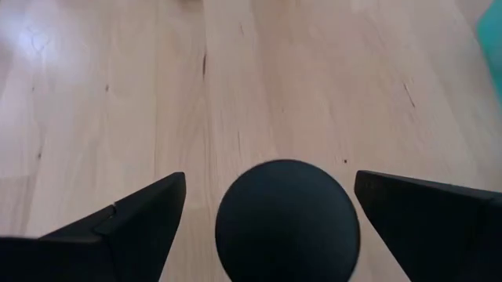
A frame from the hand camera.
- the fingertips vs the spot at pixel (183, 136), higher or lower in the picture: lower
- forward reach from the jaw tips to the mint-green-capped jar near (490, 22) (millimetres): 131
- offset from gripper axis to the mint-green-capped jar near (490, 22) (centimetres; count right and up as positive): 18.4, 7.3
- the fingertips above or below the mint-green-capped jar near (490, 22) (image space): below
